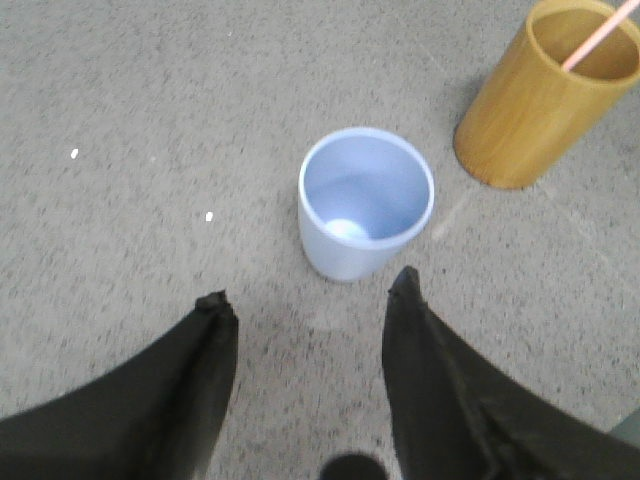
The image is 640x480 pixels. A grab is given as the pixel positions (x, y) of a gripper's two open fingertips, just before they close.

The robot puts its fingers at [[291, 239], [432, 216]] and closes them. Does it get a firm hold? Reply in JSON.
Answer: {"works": true}

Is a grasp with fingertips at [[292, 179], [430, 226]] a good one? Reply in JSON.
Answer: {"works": true}

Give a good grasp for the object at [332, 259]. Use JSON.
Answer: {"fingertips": [[290, 183], [429, 231]]}

